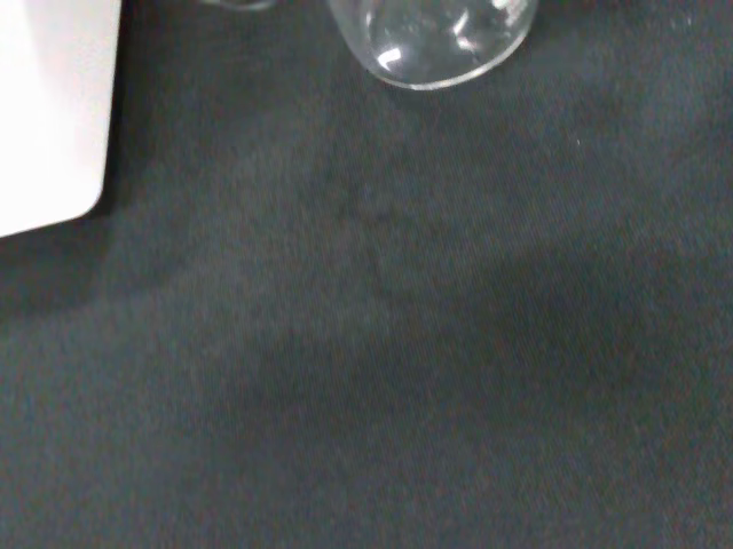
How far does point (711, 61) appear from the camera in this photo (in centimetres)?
15.4

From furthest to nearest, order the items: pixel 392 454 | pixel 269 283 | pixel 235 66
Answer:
1. pixel 235 66
2. pixel 269 283
3. pixel 392 454

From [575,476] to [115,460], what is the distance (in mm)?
98

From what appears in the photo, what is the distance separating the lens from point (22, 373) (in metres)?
0.17

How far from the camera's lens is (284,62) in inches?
7.46

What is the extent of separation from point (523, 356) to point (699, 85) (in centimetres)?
7.1

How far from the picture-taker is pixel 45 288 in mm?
182

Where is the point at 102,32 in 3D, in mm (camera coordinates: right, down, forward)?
(-73, -67, 193)

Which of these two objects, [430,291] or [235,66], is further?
[235,66]

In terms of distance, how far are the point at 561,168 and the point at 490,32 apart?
0.04 metres

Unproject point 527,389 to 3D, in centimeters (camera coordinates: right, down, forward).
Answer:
(3.1, 2.2, 13.8)

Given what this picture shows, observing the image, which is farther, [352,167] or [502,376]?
[352,167]

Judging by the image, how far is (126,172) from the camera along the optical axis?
0.623ft

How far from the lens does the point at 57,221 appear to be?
0.17 meters

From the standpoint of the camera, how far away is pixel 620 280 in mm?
141

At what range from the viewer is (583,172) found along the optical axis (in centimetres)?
15.2

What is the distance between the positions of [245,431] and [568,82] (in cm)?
10.7

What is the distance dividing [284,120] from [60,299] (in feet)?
0.24

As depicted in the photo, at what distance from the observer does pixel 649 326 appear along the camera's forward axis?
0.446ft

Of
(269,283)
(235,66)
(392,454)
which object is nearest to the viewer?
(392,454)

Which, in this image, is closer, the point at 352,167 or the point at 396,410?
the point at 396,410

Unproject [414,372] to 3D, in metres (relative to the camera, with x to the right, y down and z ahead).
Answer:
(0.009, 0.020, 0.145)

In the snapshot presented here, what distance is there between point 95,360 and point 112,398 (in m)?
0.01
